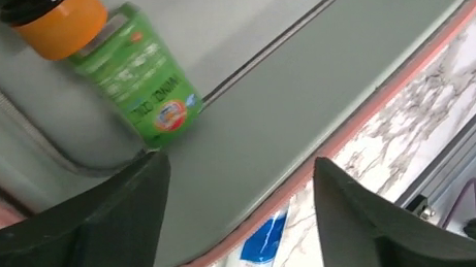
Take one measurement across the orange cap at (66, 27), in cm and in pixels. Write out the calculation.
True size ≈ 1.5 cm
Endpoints: (52, 8), (82, 47)
Size in pixels = sqrt((82 - 52)^2 + (47 - 8)^2) = 49 px
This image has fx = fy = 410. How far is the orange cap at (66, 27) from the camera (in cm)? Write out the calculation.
Depth = focal length * true size / size in pixels = 410 * 1.5 / 49 = 12.6 cm
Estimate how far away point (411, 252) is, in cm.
6.1
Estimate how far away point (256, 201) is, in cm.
16.7
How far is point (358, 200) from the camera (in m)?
0.10
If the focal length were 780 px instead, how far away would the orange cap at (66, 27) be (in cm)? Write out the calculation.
Depth = focal length * true size / size in pixels = 780 * 1.5 / 49 = 23.9 cm
